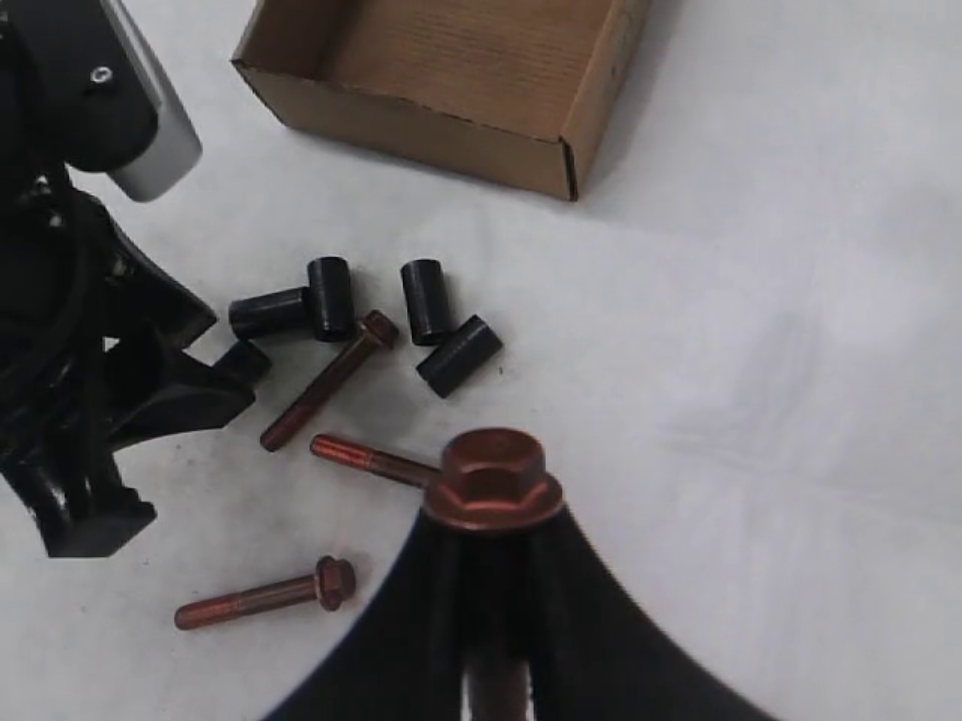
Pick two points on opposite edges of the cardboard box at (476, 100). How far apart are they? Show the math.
True size ≈ 15.6 cm
Edge pixels: (260, 100), (615, 100)
Size in pixels = 615 − 260 = 355 px
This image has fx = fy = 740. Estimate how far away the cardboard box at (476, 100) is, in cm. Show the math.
Depth = focal length × true size ÷ size in pixels = 740 × 15.6 ÷ 355 = 32.5 cm
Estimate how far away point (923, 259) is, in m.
0.29
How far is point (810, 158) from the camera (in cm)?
31.1
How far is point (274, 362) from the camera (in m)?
0.33
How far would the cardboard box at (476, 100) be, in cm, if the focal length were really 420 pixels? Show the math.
Depth = focal length × true size ÷ size in pixels = 420 × 15.6 ÷ 355 = 18.5 cm
